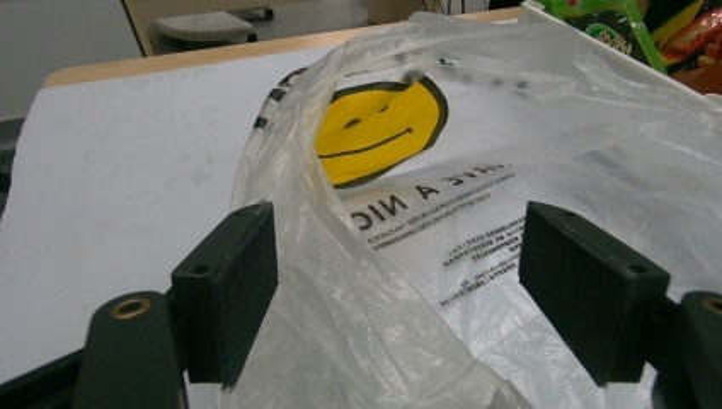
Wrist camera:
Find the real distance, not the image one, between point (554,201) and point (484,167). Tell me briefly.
Around 54 mm.
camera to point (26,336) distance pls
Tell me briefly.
About 183 mm.
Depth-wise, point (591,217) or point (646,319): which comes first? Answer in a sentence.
Pretty sure it's point (646,319).
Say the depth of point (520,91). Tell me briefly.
Depth: 232 mm.
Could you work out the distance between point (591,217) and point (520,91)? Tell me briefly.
Just about 102 mm.
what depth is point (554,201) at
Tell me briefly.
262 mm or so.
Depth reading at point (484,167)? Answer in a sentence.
It's 276 mm away.
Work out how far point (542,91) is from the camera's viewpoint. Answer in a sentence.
I'd say 227 mm.
